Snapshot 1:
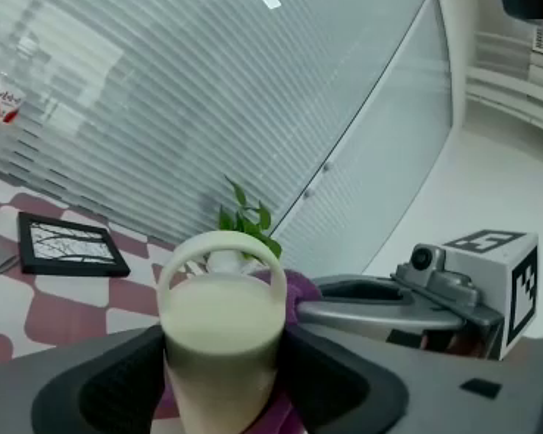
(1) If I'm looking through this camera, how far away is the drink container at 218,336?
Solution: 7.7 centimetres
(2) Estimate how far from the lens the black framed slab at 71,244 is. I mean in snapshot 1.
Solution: 23.1 centimetres
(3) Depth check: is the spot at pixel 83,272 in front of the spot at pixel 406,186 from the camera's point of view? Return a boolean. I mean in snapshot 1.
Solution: true
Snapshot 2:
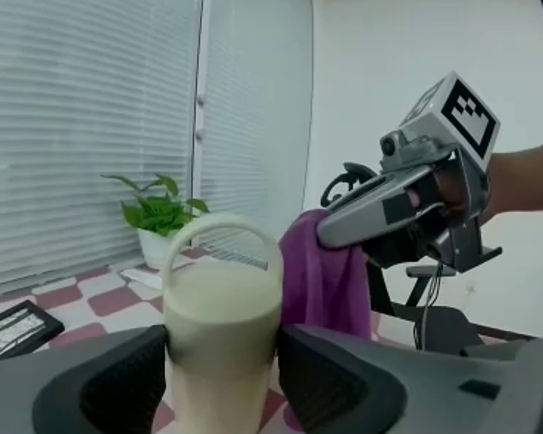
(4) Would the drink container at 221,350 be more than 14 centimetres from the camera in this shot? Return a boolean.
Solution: false
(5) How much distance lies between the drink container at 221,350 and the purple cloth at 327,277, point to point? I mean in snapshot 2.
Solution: 11.9 centimetres
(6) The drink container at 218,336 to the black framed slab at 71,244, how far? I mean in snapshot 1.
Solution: 29.9 centimetres
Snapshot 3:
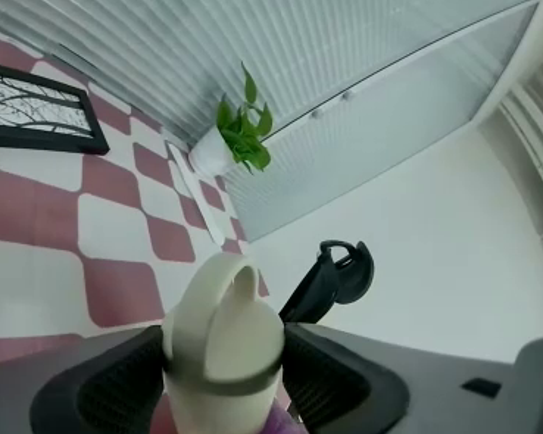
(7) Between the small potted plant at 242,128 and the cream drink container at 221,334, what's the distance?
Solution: 43.6 centimetres
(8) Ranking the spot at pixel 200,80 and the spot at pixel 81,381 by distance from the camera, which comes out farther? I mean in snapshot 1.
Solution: the spot at pixel 200,80
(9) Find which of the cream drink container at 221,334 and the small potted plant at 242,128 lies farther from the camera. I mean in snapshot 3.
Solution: the small potted plant
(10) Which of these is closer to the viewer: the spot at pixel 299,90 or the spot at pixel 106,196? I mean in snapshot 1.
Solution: the spot at pixel 106,196
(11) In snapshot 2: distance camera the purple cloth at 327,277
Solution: 17.8 centimetres
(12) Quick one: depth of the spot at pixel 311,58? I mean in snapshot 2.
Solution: 141.1 centimetres
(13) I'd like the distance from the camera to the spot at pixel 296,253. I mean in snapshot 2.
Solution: 18.3 centimetres
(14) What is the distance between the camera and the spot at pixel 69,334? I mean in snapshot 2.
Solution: 21.0 centimetres
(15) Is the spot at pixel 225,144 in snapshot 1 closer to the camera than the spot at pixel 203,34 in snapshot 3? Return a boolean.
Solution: false
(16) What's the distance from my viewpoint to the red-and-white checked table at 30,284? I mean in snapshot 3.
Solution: 9.7 centimetres
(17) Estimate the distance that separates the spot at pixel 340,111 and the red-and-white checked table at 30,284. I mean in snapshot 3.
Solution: 82.1 centimetres
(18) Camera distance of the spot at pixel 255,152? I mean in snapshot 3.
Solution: 47.5 centimetres
